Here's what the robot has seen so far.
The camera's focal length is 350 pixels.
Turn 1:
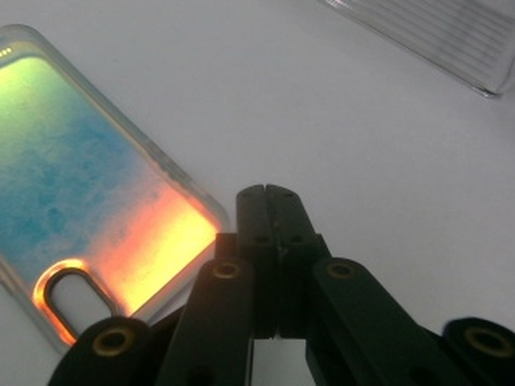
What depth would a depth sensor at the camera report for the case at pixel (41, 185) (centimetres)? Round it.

13 cm

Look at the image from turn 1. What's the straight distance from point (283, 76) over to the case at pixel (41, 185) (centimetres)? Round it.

13 cm

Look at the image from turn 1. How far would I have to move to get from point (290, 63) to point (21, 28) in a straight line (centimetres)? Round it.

14 cm

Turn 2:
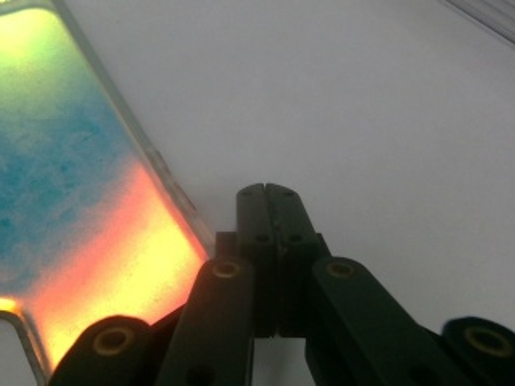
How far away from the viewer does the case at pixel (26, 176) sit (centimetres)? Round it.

10 cm

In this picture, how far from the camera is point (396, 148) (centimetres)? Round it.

14 cm

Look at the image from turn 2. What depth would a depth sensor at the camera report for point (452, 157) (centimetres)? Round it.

15 cm

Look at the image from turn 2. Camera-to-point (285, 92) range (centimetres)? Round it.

14 cm

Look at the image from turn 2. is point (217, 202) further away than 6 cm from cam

Yes

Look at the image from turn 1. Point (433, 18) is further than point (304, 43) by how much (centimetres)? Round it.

4 cm

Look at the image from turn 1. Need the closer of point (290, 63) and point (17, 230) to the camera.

Point (17, 230)

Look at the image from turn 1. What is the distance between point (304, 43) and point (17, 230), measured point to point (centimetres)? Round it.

18 cm

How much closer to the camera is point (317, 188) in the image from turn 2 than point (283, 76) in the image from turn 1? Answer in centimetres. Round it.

8 cm

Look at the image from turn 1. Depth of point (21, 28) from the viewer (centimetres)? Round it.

17 cm

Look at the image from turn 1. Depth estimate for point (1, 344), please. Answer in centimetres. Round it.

11 cm

